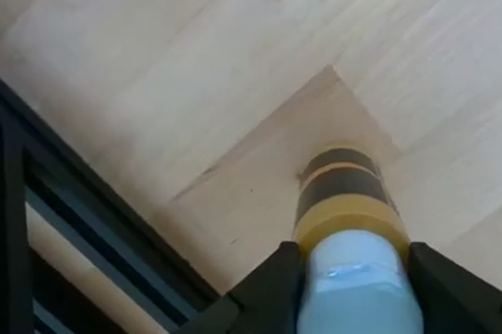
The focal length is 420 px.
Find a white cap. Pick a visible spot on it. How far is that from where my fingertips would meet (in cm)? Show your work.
Where the fingertips would meet: pixel (351, 261), depth ≈ 11.0 cm
White cap: pixel (358, 321), depth ≈ 8.5 cm
Forward = object depth − fingertip depth = 8.5 − 11.0 = -2.5 cm
Right of the fingertips ≈ -0.1 cm
Down from the fingertips ≈ 0.8 cm
Straight-line distance = √(forward² + right² + down²) = √((-2.5)² + (-0.1)² + 0.8²) = 2.6 cm
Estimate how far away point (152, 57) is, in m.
0.168
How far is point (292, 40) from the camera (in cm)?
16.4
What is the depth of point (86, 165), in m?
0.183
